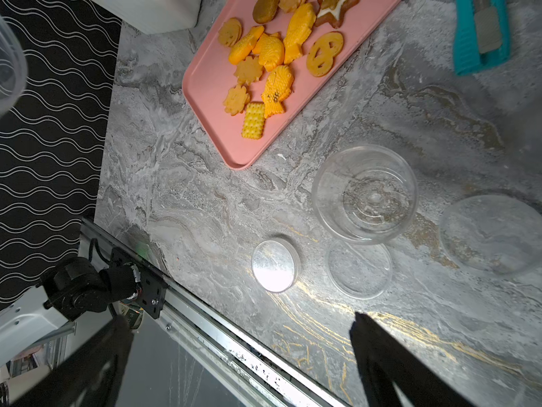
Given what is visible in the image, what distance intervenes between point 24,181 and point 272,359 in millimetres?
660

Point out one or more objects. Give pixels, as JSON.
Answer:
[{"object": "clear cup", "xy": [363, 194]}]

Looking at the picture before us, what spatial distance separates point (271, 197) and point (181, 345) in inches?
11.78

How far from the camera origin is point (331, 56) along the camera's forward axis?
0.906ft

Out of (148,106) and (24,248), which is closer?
(148,106)

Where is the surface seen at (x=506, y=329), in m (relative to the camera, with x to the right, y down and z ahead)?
(0.192, 0.097, 0.217)

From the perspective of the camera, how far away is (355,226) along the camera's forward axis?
0.270m

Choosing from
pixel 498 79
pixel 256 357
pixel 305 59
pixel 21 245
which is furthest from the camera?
pixel 21 245

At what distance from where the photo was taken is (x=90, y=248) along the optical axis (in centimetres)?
52.6

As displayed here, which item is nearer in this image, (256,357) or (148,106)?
(256,357)

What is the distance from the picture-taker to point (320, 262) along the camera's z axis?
287mm

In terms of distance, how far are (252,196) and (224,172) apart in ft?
0.217

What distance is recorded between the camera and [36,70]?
1.480 feet

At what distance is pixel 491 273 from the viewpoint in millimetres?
221

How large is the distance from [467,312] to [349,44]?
0.914 ft

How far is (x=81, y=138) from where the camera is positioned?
1.821ft

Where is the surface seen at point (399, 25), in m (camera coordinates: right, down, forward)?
(0.134, -0.175, 0.255)

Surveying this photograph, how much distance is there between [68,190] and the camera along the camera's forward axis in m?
0.554
